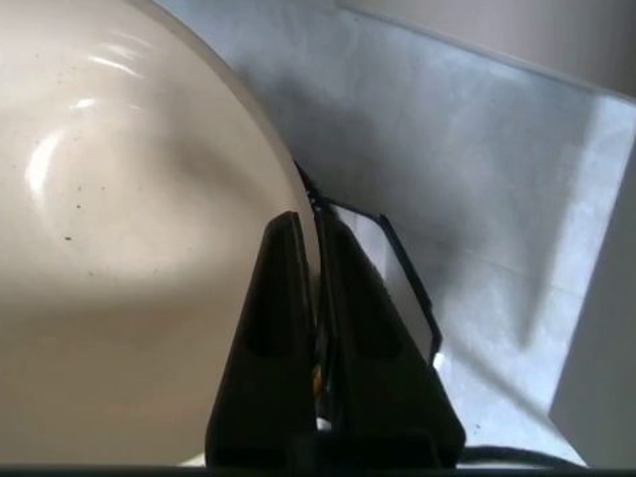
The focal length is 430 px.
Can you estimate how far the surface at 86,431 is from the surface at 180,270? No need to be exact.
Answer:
68mm.
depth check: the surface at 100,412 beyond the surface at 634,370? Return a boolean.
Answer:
False
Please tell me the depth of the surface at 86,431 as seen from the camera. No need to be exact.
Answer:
151mm.
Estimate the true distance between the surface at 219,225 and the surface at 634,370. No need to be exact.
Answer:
496mm.
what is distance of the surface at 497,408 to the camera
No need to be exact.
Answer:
739mm.
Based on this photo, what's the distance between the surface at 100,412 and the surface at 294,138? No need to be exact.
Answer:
593mm.
